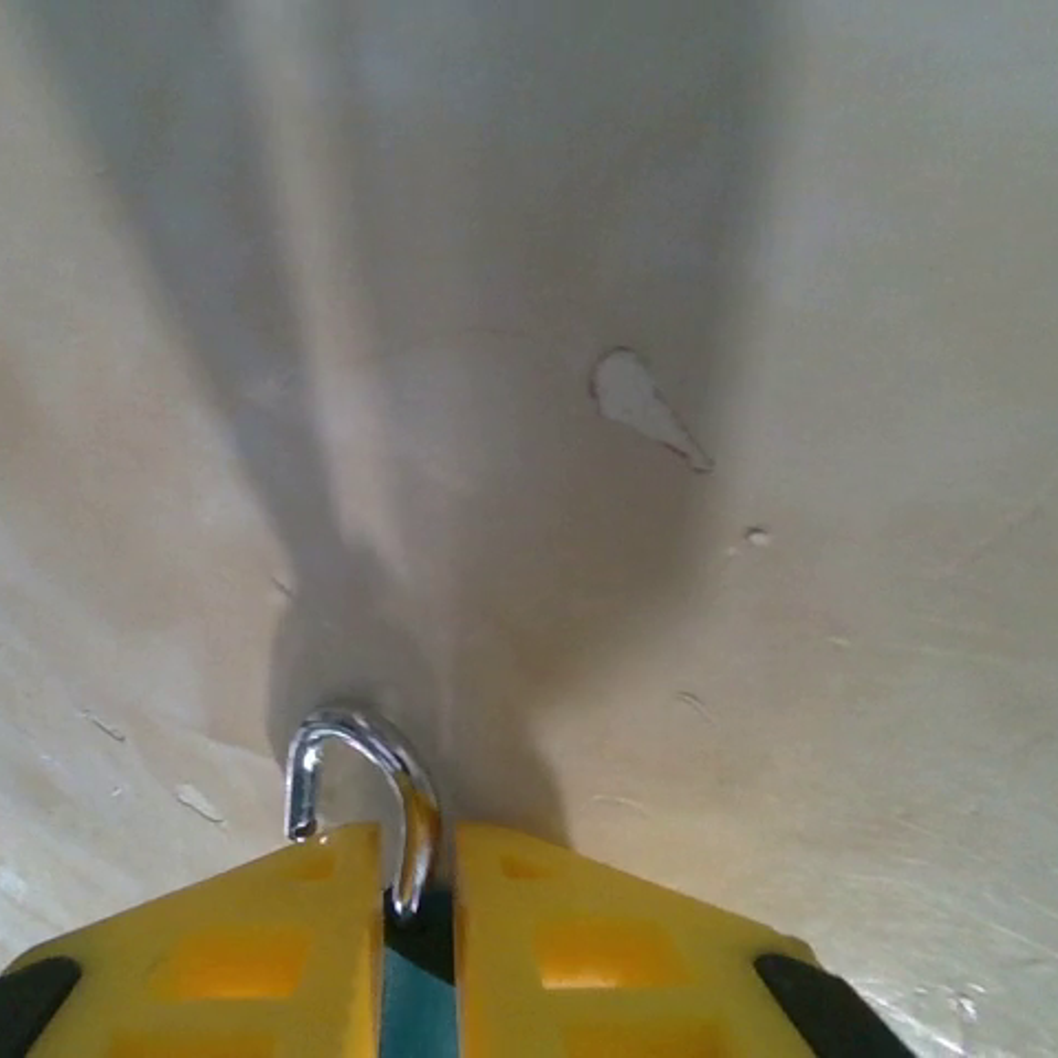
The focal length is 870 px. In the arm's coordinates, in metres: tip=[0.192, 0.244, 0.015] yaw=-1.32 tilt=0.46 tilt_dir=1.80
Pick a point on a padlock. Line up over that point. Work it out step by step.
Padlock: pixel (364, 794)
Spot straight below the gripper: (423, 858)
Error right in the picture ≈ -0.010 m
Error up in the picture ≈ 0.002 m
Picture right, in the arm's axes = (cos(yaw), sin(yaw)) = (cos(-1.32), sin(-1.32)) = (0.248, -0.969)
Picture up, in the arm's axes = (-sin(yaw), cos(yaw)) = (0.969, 0.248)
Move = error right × picture right + error up × picture up = -0.010 × (0.248, -0.969) + 0.002 × (0.969, 0.248) = (-0.001, 0.010) m
New position = tip + move = (0.192, 0.244) + (-0.001, 0.010) = (0.191, 0.254) m
Length of the move = √((-0.001)² + 0.010²) = 0.010 m
Lined up before moving (within 0.02 m)? 0.010 < 0.02, so yes
